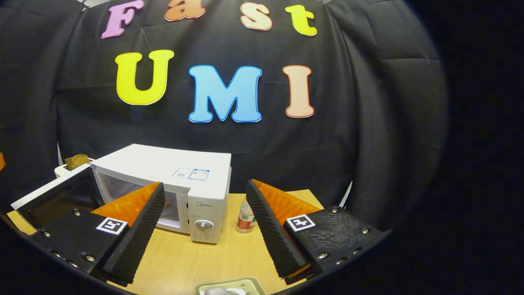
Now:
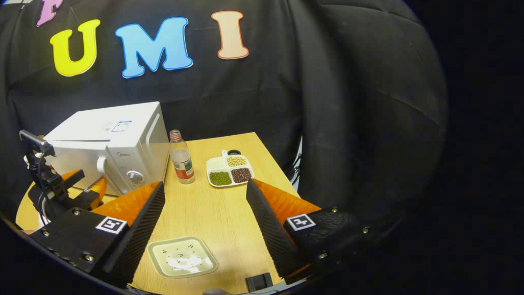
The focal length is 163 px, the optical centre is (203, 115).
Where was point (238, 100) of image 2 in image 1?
[298, 157]
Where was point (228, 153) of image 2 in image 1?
hidden
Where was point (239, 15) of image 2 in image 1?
[308, 71]
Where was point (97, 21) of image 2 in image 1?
[171, 53]
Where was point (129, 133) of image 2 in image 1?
[212, 184]
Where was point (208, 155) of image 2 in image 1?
hidden
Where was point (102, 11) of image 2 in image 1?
[176, 42]
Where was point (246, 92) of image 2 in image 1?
[307, 149]
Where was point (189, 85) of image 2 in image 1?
[255, 139]
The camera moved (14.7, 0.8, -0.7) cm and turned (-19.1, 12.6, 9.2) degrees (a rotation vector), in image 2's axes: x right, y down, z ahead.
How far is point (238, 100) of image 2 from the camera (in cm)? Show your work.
Match in image 1: (298, 157)
Lens distortion: too large to triangulate
Estimated depth ~ 84.0 cm
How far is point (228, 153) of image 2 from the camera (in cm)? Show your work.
Match in image 1: hidden, so can't triangulate
Estimated depth ~ 65.9 cm
